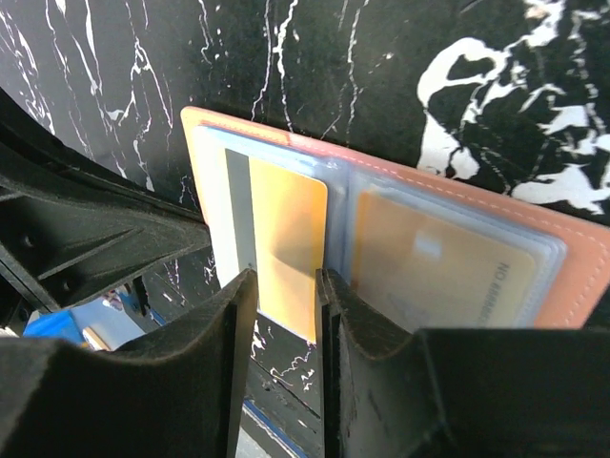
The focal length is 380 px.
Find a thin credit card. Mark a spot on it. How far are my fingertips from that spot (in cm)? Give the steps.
Where the fingertips would meet: at (285, 275), depth ≈ 14.9 cm
Thin credit card: at (426, 271), depth ≈ 11.9 cm
Forward = object depth − fingertip depth = 11.9 − 14.9 = -3.0 cm
Right of the fingertips ≈ 4.6 cm
Down from the fingertips ≈ -0.4 cm
Total distance = √(forward² + right² + down²) = √((-3.0)² + 4.6² + (-0.4)²) = 5.5 cm
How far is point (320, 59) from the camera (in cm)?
11.6
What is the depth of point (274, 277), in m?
0.173
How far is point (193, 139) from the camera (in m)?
0.161
